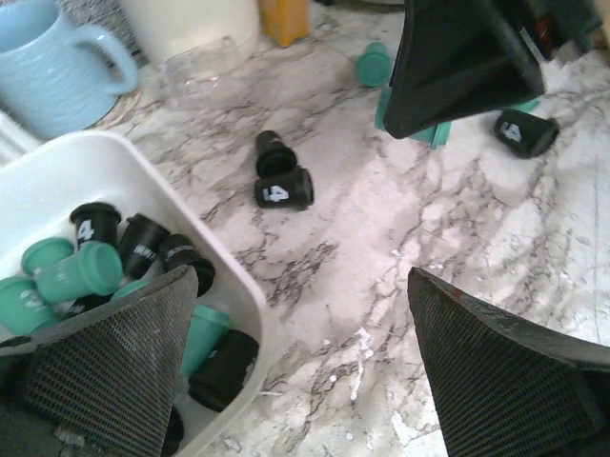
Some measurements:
the point at 150,256 camera depth = 27.1 cm
the point at 591,176 camera depth = 30.9 cm
the point at 294,190 camera depth = 28.4 cm
the point at 97,137 camera depth = 28.0 cm
